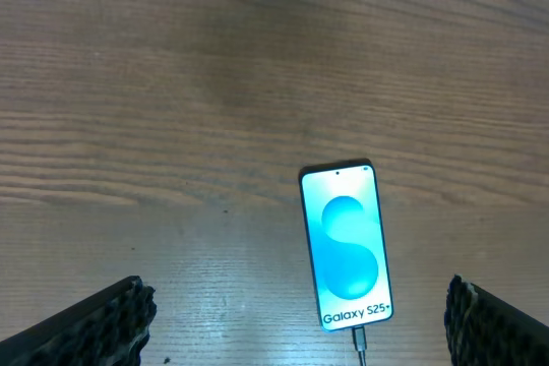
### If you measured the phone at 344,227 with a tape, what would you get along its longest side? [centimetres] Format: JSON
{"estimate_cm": 15.9}

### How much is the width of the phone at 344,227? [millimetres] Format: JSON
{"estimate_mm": 74}

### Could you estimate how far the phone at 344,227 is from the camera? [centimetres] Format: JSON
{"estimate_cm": 31.9}

